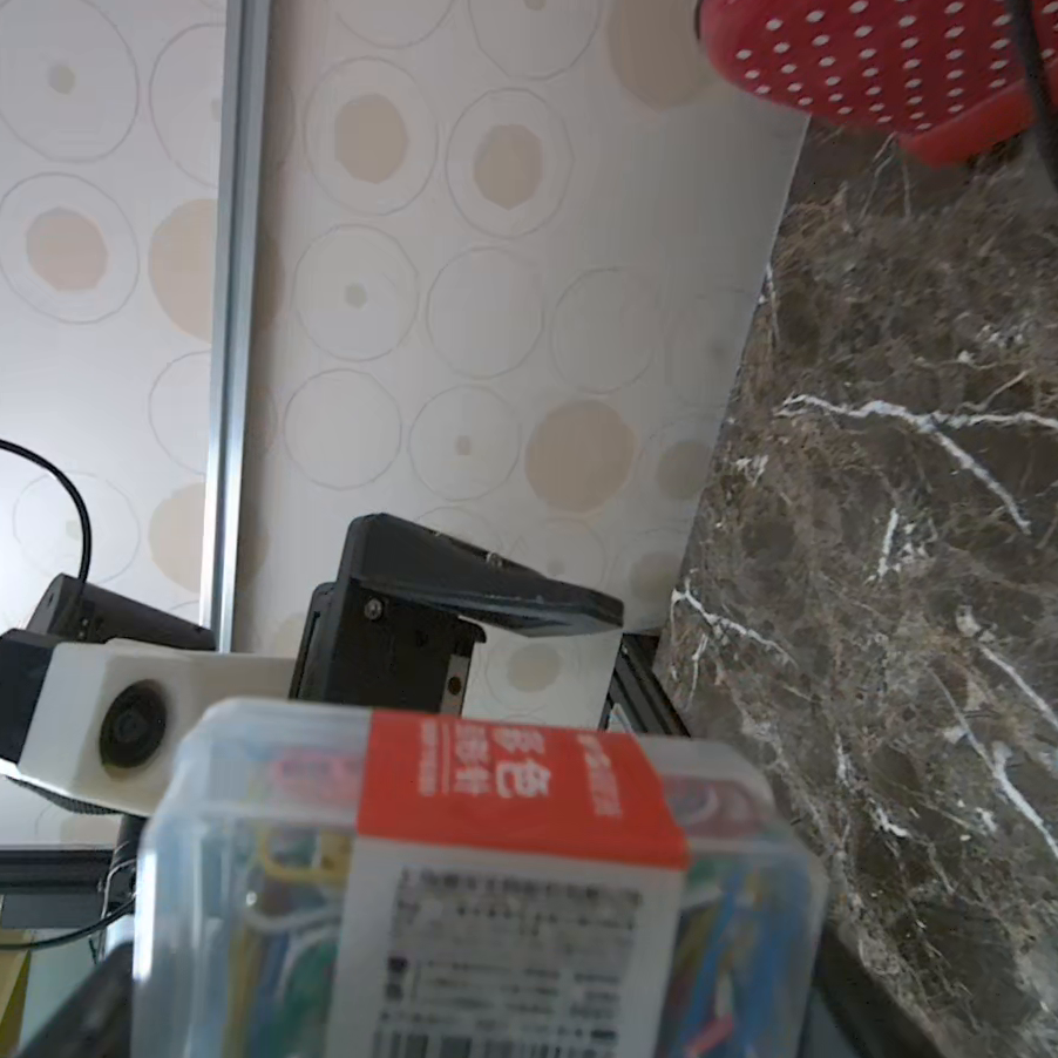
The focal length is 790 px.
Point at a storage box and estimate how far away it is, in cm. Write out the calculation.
Location: (733, 1028)
Opposite edges: (134, 961), (807, 986)
Span in the image = sqrt((807 - 134)^2 + (986 - 961)^2) = 673 px
Real span ≈ 5.7 cm
Depth = focal length * real span / span in the image = 790 * 5.7 / 673 = 6.7 cm
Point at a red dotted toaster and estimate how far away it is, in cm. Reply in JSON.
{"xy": [850, 6], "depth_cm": 32.8}
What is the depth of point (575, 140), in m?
0.633
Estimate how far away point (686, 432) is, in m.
0.752
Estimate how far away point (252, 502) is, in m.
0.707
